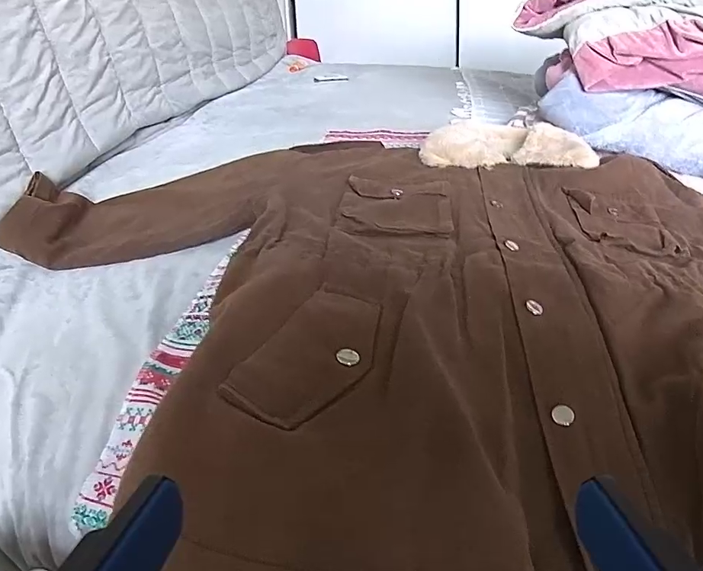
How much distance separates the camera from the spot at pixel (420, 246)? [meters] around 0.45 m
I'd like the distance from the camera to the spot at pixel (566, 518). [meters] around 0.21 m
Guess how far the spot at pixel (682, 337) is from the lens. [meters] around 0.31 m
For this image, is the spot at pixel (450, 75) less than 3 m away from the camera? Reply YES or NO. YES
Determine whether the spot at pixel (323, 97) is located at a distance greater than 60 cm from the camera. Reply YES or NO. YES
